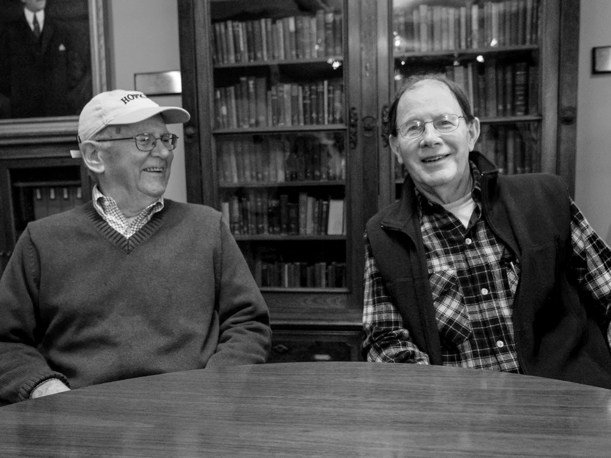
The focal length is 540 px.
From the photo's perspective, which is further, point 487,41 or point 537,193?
point 487,41

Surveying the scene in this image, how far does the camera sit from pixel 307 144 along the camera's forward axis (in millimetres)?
2651

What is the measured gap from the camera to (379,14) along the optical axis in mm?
2382

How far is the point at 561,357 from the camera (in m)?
1.21

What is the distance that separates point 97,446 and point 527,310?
959 mm

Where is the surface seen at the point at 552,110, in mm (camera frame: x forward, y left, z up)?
(2317, -1081, 519)

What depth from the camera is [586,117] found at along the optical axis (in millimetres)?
2707

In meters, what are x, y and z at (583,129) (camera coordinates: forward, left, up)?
(2.72, -1.43, 0.51)

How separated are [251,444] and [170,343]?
73 cm

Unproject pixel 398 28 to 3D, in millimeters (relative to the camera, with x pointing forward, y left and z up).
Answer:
(2465, -428, 926)

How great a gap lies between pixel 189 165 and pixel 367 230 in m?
1.39

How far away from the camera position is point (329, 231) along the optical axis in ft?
8.64

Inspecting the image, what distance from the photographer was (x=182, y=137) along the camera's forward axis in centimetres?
313

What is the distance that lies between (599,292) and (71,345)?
1.31 meters

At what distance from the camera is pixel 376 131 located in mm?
2435

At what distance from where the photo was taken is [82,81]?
3058mm

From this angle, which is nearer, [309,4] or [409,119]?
[409,119]

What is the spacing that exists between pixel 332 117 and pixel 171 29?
4.01ft

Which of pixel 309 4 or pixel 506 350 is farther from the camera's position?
pixel 309 4

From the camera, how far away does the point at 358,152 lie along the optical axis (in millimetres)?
2458

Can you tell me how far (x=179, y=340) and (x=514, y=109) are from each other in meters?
1.89
